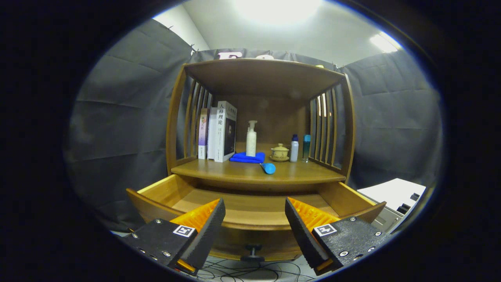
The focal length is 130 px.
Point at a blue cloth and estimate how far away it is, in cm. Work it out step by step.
Location: (239, 158)
Edge pixels: (231, 157), (264, 157)
Span in pixels = 264 - 231 = 33 px
Actual span ≈ 13.4 cm
Depth = focal length * actual span / span in pixels = 130 * 13.4 / 33 = 52.8 cm
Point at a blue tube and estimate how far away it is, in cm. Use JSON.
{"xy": [268, 167], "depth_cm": 35.2}
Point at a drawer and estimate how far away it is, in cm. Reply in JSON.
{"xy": [255, 222], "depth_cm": 26.4}
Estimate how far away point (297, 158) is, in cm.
63.0
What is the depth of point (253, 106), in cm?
64.6
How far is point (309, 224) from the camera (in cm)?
8.0
